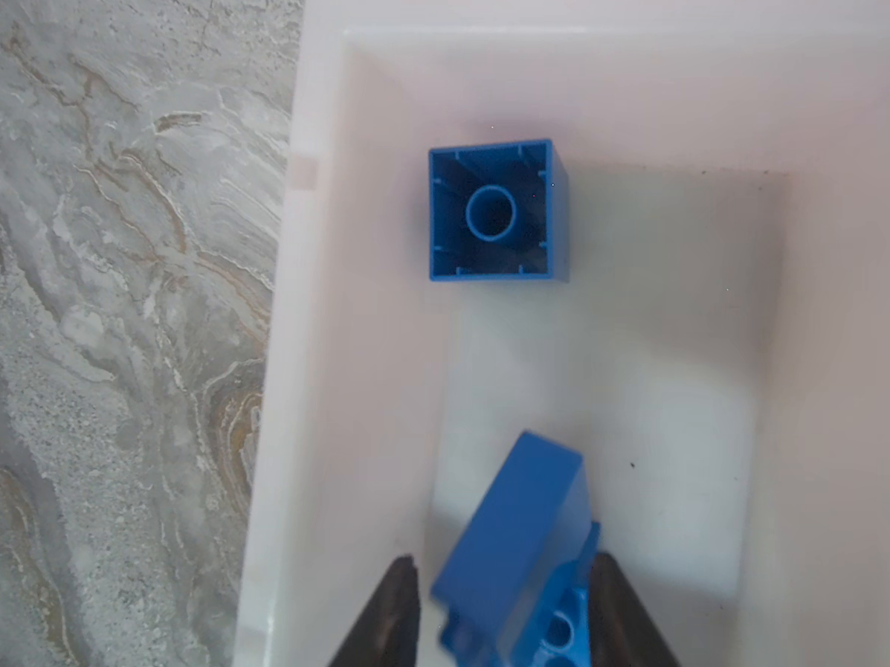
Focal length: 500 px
If the containers at [632, 17] slid sideways at a constant speed, which way, right or left, would get it out of the photo sooner?
Options: right | left
right
If your eyes travel down the frame, which of the upturned blue brick at [497, 210] or the studded blue brick at [554, 666] is the final one they meet?
Options: the studded blue brick | the upturned blue brick
the studded blue brick
Nudging the containers at [632, 17] so it sits further from the image's vertical centre line means moving it which way, left or right?
Options: left | right
right
